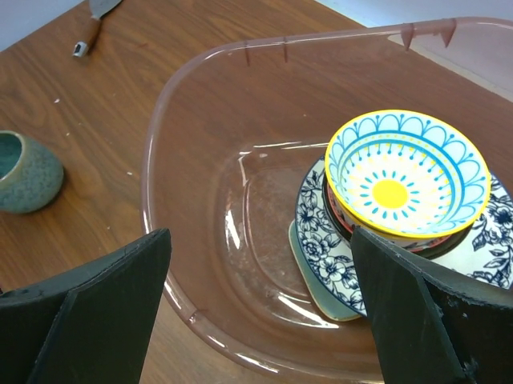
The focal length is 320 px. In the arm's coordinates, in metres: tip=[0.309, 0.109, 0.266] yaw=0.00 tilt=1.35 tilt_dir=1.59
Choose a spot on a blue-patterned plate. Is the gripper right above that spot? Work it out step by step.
Blue-patterned plate: at (483, 256)
Spot straight below the gripper: (283, 309)
Error right in the image ≈ 0.198 m
Error up in the image ≈ 0.034 m
Image right, in the arm's axes = (cos(yaw), sin(yaw)) = (cos(0.00), sin(0.00)) = (1.000, 0.000)
Image up, in the arm's axes = (-sin(yaw), cos(yaw)) = (0.000, 1.000)
Move = error right * image right + error up * image up = 0.198 * (1.000, 0.000) + 0.034 * (0.000, 1.000) = (0.198, 0.034) m
New position = tip + move = (0.309, 0.109) + (0.198, 0.034) = (0.507, 0.143) m
Length of the move = sqrt(0.198^2 + 0.034^2) = 0.201 m
Lined up (within 0.02 m)? 0.201 >= 0.02, so no
